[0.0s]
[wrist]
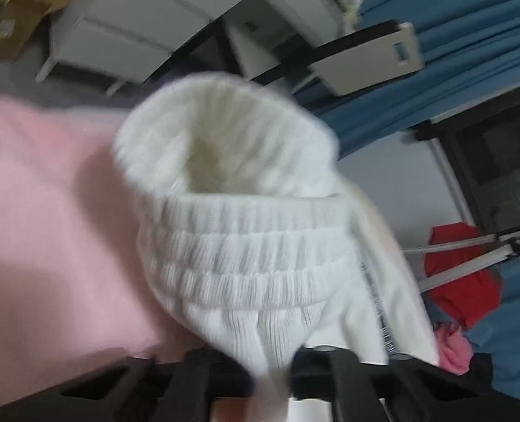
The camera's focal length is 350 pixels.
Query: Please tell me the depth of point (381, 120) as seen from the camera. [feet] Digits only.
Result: 5.6
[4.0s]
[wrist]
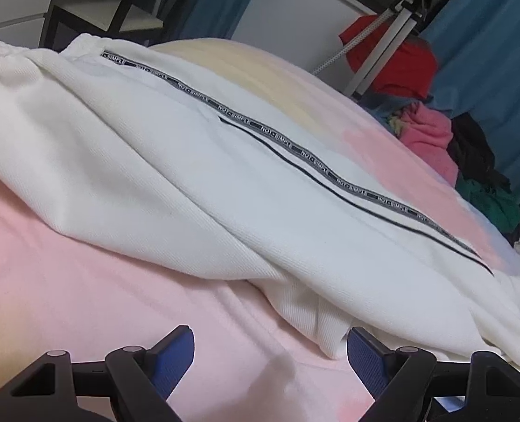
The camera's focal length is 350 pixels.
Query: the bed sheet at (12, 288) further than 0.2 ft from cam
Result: yes
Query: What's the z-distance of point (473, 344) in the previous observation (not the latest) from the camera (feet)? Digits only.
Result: 4.4
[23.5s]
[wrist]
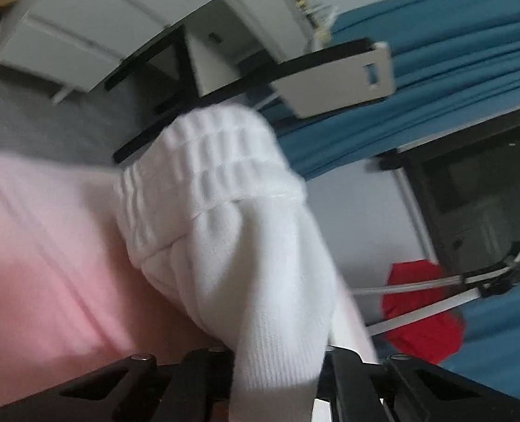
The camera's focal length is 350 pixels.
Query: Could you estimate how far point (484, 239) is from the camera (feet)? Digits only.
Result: 5.0
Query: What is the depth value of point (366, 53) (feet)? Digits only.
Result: 3.2
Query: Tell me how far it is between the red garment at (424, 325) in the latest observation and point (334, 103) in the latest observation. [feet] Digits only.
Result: 3.0
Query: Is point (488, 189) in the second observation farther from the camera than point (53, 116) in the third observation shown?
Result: yes
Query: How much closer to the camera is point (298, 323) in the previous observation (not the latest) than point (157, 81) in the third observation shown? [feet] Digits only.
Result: 5.0
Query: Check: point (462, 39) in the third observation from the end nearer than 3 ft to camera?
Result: no
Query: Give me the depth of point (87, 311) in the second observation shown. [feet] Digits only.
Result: 0.6
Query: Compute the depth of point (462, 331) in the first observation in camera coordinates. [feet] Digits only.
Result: 4.3
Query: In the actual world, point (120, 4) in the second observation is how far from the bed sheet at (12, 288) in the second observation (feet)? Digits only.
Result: 4.3
